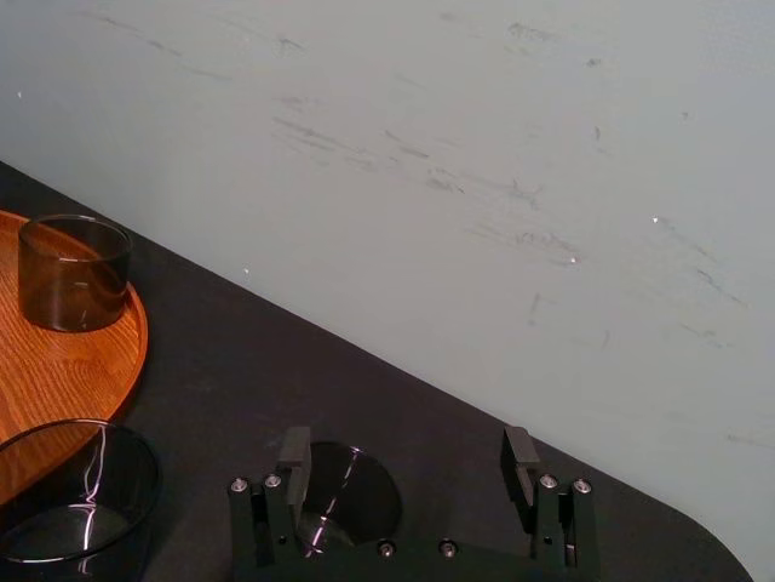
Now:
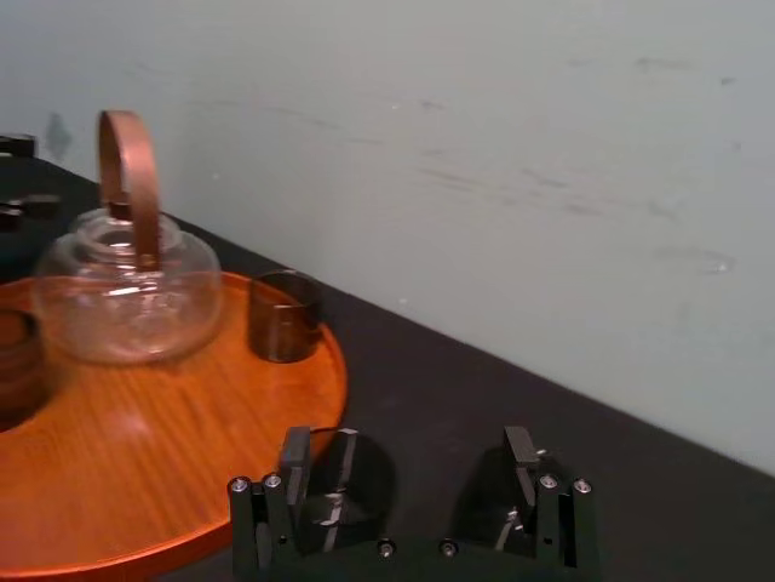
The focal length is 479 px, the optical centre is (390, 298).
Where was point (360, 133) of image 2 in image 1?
[205, 66]
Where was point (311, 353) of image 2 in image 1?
[108, 322]
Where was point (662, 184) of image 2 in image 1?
[525, 166]
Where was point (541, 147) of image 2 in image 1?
[407, 109]
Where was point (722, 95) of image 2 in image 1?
[586, 78]
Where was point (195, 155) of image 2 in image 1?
out of view
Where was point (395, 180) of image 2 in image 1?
[243, 127]
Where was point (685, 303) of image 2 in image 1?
[537, 294]
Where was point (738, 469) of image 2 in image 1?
[569, 463]
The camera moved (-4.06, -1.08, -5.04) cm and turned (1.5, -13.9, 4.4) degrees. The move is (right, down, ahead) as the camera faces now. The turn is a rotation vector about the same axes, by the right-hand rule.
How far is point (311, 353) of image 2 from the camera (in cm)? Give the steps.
Match in image 1: (108, 322)
Lens distortion: small
With the camera's turn undone = (108, 322) rotated by (-1.5, 13.9, -4.4) degrees = (250, 347)
Shift in x = 250 - 311 = -61 px
Pixels from centre = 250 - 390 = -140 px
Depth = (focal length * move right - pixels from centre * move ahead) / shift = (479 * (-4.06) - (-140) * (-5.04)) / (-61) = (-1944.74 - 705.6) / (-61) = -2650.34 / (-61) = 43.4 cm
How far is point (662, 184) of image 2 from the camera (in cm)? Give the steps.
Match in image 1: (525, 166)
Lens distortion: small
With the camera's turn undone = (525, 166) rotated by (-1.5, 13.9, -4.4) degrees = (649, 151)
Shift in y = 151 - 184 = -33 px
Pixels from centre = 151 - 298 = -147 px
Depth = (focal length * move down - pixels from centre * move ahead) / shift = (479 * (-1.08) - (-147) * (-5.04)) / (-33) = (-517.32 - 740.88) / (-33) = -1258.2 / (-33) = 38.1 cm
